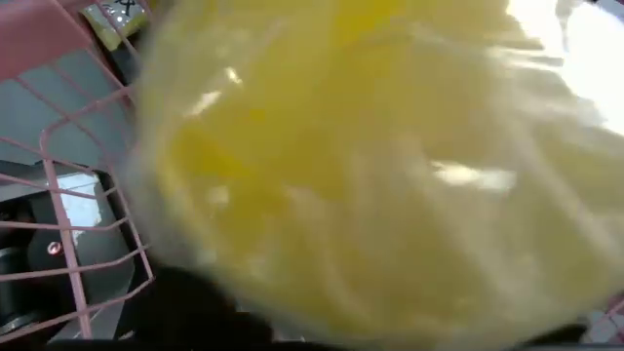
What is the true 3D distance from point [19, 18] to point [58, 25] (inches)?
Answer: 0.6 in
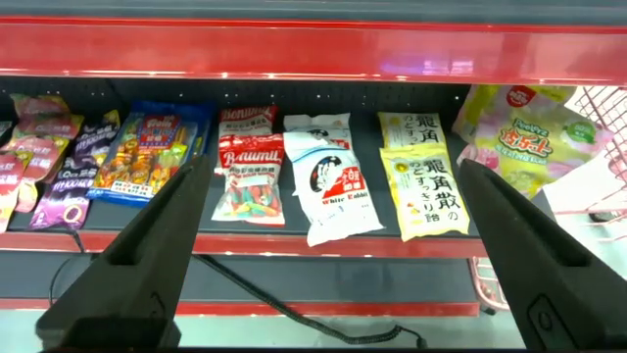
What is the true 3D distance from the yellow packet located at [422, 186] to the white packet located at [333, 181]?
1: 3.0 in 2: 6.5 in 3: 0.6 in 4: 1.4 in
Answer: 2
